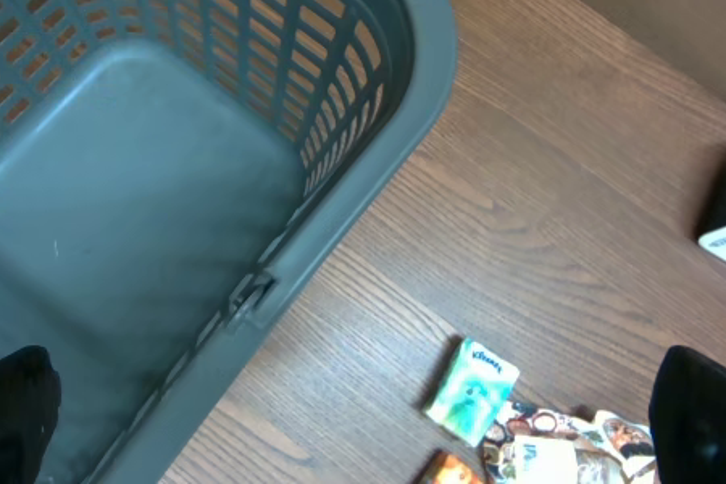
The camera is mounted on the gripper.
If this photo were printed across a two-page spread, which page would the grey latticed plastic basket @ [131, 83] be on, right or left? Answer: left
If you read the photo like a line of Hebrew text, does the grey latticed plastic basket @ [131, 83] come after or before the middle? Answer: after
